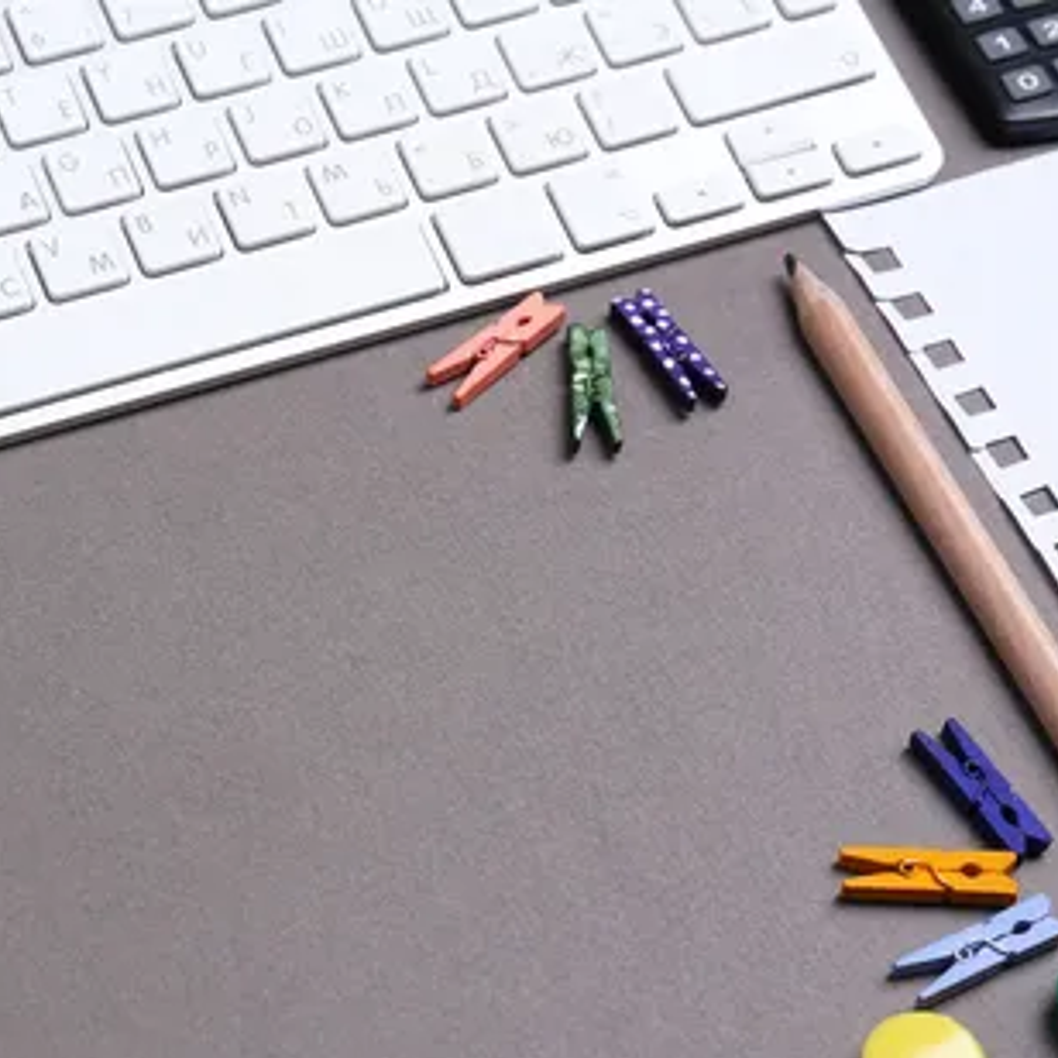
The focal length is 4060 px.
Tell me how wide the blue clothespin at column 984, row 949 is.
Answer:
0.9 cm.
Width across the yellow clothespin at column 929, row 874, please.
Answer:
0.9 cm.
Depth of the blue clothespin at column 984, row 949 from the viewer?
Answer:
71.3 cm.
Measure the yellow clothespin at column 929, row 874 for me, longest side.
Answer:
3.2 cm.
